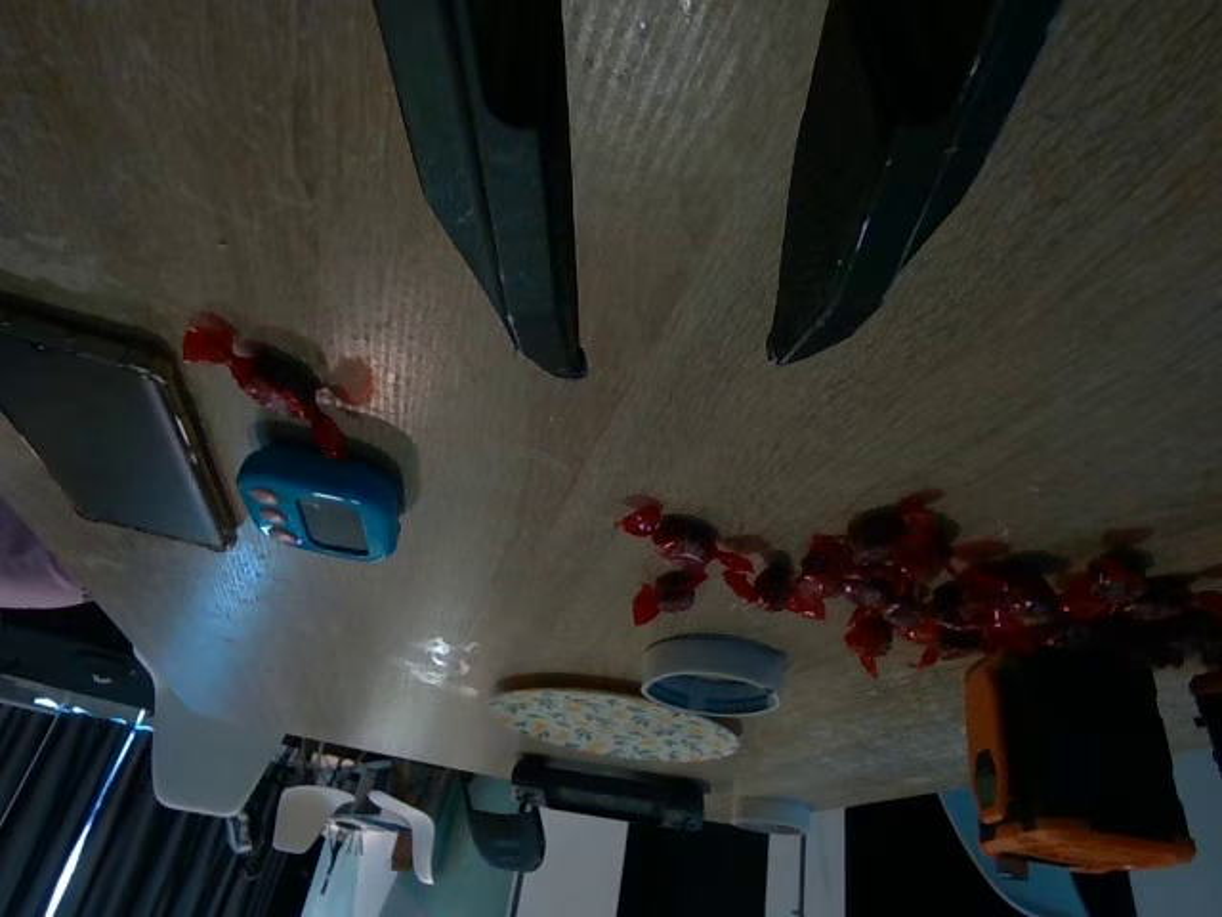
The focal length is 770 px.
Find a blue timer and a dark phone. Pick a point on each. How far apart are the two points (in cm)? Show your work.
Blue timer: at (319, 505), depth ≈ 29.2 cm
Dark phone: at (96, 400), depth ≈ 27.0 cm
Gap across the image ≈ 8.0 cm
Depth gap = 29.2 - 27.0 = 2.2 cm
Total distance = sqrt(gap across the image^2 + depth gap^2) = sqrt(8.0^2 + 2.2^2) = 8.3 cm
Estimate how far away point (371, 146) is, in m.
0.168
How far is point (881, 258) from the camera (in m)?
0.077
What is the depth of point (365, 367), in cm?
24.2
